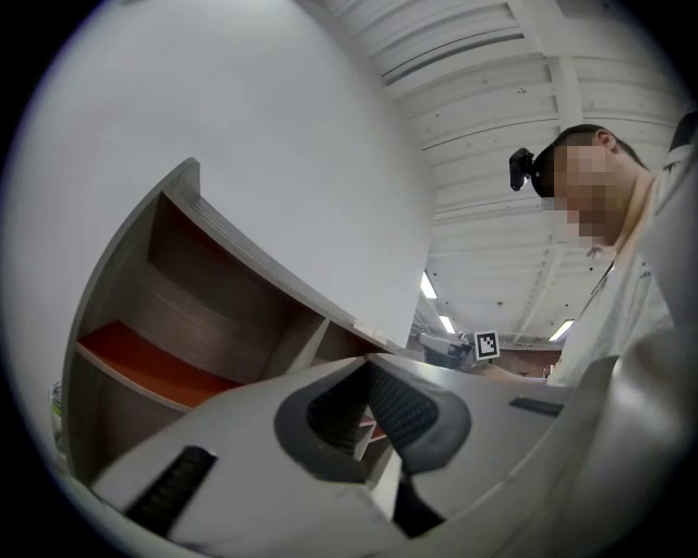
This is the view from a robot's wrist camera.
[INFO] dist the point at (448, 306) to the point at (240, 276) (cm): 407.8
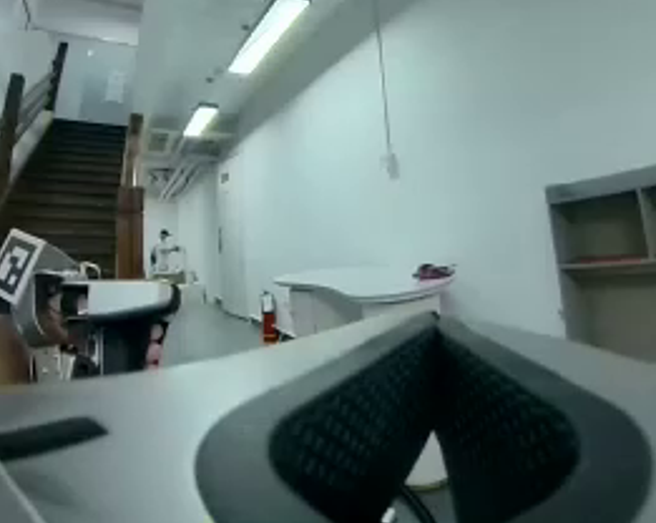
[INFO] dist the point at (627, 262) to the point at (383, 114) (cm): 150.7
